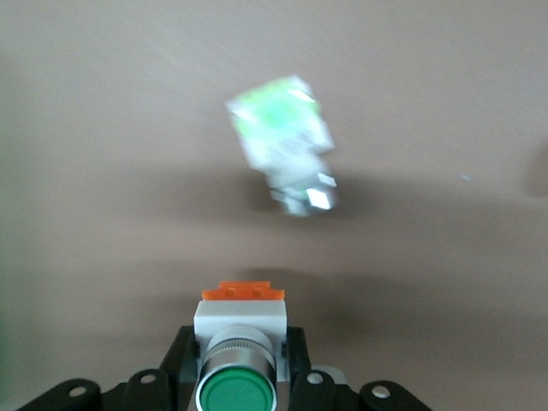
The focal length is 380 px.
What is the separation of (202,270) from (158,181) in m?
0.058

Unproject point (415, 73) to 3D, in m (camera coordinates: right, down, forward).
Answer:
(0.074, -0.069, 0.199)

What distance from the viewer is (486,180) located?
0.213m

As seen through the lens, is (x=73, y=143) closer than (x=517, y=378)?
Yes

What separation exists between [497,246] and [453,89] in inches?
3.74

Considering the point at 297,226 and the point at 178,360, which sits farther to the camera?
the point at 297,226

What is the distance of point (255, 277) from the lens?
223mm

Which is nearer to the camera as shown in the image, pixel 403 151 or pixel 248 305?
pixel 248 305

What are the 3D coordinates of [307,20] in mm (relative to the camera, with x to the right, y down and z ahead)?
(17, -94, 191)

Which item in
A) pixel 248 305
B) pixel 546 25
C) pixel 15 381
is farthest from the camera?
pixel 15 381

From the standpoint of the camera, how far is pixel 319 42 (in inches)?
7.63

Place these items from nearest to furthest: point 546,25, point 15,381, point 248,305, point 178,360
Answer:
point 178,360 → point 248,305 → point 546,25 → point 15,381

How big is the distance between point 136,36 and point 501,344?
28.0 centimetres

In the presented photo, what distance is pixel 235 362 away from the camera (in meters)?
0.131

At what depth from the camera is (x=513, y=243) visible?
222mm

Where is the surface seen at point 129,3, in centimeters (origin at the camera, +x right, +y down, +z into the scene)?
(-7.3, -10.3, 18.7)

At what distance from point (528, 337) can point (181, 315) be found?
0.711 feet

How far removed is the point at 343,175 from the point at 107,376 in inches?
7.67

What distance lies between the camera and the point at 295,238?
0.218 metres

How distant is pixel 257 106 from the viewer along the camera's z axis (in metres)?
0.199

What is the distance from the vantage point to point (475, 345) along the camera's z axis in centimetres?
23.7

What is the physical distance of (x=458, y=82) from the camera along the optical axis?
0.657 ft

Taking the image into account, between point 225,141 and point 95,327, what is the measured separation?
0.463ft
